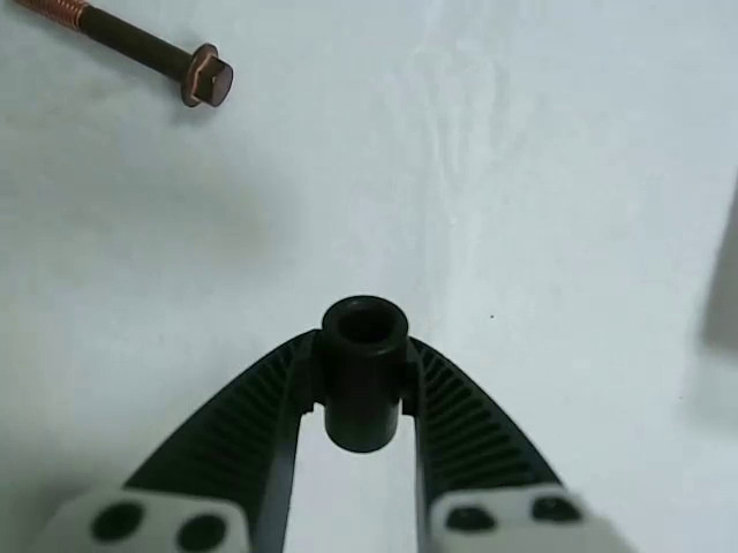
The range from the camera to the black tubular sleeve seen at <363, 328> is 134 mm.
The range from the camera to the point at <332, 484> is 203 mm.
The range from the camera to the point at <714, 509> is 216 mm.
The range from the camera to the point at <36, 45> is 167 mm.
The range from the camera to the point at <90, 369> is 189 mm.
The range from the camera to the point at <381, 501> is 206 mm.
